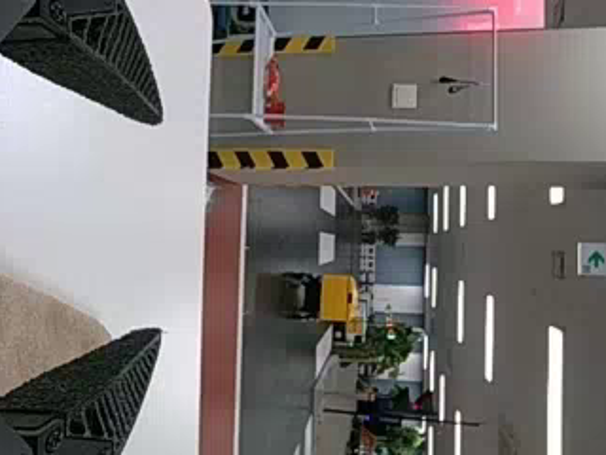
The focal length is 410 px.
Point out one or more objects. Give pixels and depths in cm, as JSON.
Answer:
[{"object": "exit sign", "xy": [597, 258], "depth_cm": 272.8}]

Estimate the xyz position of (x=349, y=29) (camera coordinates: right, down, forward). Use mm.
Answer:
(256, -1088, 2229)

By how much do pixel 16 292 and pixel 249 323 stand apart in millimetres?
3208

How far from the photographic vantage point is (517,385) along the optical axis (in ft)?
15.84

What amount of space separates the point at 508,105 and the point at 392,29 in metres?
0.72

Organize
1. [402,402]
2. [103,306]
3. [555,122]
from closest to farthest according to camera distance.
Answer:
[103,306] → [555,122] → [402,402]

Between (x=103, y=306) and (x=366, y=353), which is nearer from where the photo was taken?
(x=103, y=306)

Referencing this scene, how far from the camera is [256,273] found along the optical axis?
358.8 cm

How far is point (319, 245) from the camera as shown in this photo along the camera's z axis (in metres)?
6.74

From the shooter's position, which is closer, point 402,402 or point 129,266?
point 129,266

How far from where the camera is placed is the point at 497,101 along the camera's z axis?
6.600ft

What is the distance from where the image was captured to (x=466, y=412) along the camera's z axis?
764.4 cm

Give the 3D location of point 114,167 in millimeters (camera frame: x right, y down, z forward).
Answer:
(-197, -63, 439)

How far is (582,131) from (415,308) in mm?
9703

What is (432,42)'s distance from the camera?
2112mm

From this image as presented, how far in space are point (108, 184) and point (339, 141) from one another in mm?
1854

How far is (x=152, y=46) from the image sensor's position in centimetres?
49.6

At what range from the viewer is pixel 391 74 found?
2146 millimetres
